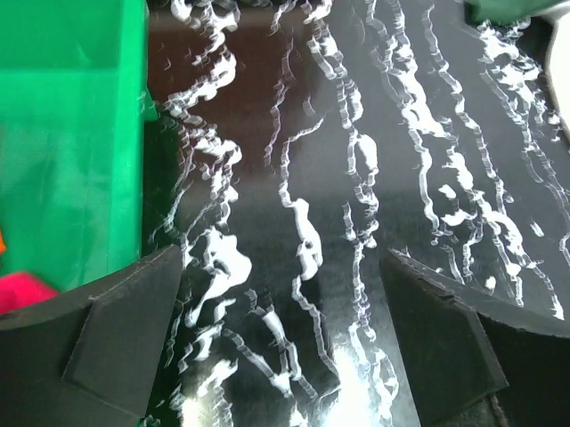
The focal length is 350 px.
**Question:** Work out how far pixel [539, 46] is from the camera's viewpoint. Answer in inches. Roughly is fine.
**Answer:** 12

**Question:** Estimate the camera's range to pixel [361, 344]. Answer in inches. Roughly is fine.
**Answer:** 8

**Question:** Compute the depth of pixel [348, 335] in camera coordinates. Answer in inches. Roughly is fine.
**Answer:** 8

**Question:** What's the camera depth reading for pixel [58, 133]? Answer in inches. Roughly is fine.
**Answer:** 9

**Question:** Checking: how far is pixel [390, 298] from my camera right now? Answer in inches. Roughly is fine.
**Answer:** 6

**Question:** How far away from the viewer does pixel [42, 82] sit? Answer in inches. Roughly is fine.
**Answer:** 9

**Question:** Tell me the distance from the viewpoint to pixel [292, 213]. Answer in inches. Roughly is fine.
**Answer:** 9

